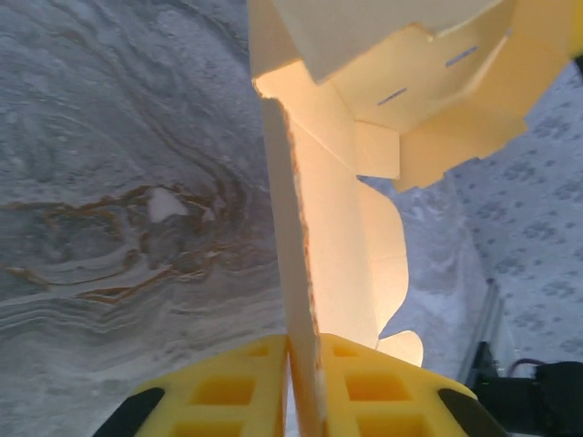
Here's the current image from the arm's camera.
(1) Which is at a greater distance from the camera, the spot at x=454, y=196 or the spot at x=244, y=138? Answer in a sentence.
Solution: In terms of distance to the camera, between the spot at x=454, y=196 and the spot at x=244, y=138 the larger belongs to the spot at x=454, y=196.
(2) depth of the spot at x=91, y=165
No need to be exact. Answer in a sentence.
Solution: The z-distance from the camera to the spot at x=91, y=165 is 163 mm.
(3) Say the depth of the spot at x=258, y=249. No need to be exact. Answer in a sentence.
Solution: Measured from the camera, the spot at x=258, y=249 is 230 mm away.
